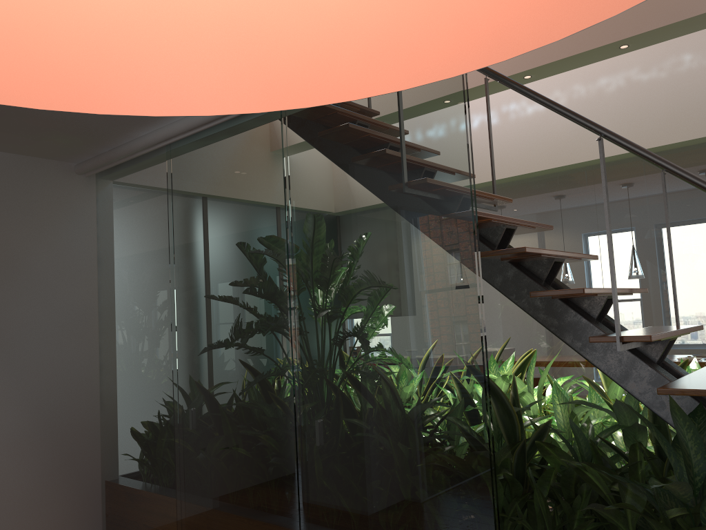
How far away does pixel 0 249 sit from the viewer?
345 centimetres

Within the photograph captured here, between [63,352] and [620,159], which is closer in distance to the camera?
[63,352]

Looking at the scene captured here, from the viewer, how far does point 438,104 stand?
7.20ft

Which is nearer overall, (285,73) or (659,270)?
(285,73)

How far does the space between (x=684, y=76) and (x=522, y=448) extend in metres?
2.76

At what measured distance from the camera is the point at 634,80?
398 cm

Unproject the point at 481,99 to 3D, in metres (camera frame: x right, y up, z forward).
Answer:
(0.99, 1.27, 4.70)

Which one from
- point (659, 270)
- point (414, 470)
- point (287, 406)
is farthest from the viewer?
point (659, 270)

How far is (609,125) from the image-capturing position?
13.4 ft

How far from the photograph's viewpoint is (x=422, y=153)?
2234mm

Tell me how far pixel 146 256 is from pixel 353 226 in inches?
62.5

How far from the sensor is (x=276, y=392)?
2.70 meters

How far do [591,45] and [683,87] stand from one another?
2.70ft

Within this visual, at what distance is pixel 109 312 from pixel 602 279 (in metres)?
3.25

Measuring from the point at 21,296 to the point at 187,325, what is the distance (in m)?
1.11

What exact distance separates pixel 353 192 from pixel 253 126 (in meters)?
0.72

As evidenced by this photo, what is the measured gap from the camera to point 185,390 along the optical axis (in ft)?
10.3

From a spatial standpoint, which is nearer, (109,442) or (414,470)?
(414,470)

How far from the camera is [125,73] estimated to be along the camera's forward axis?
264mm

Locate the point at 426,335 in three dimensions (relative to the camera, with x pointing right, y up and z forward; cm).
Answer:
(26, -25, 220)

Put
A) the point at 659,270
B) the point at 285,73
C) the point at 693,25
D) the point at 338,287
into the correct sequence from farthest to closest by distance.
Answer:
the point at 659,270
the point at 693,25
the point at 338,287
the point at 285,73

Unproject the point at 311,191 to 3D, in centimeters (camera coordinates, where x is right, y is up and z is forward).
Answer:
(-17, 31, 260)

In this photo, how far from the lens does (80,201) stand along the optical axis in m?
3.83
